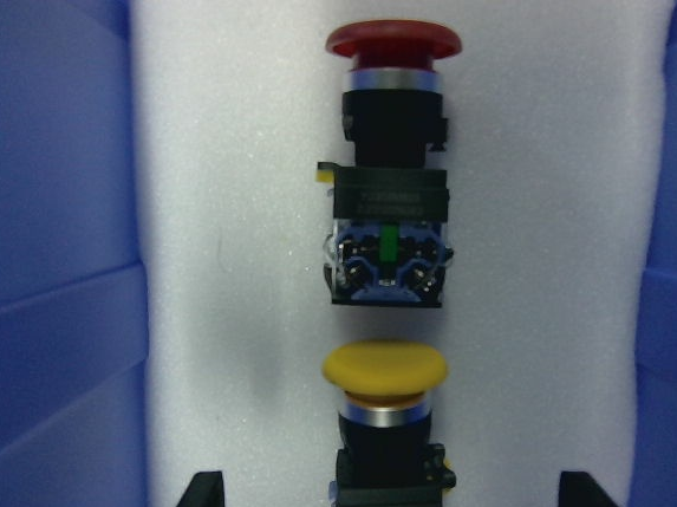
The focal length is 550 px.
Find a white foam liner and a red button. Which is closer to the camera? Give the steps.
White foam liner: at (540, 297), depth: about 18.7 cm
Red button: at (392, 40), depth: about 14.3 cm
Compare the depths: 14.3 < 18.7
Answer: red button
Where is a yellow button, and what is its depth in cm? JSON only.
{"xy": [385, 370], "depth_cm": 16.4}
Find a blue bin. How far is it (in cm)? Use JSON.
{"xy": [44, 236], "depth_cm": 13.4}
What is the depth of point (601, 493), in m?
0.130
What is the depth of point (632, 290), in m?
0.187
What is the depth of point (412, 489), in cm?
16.7
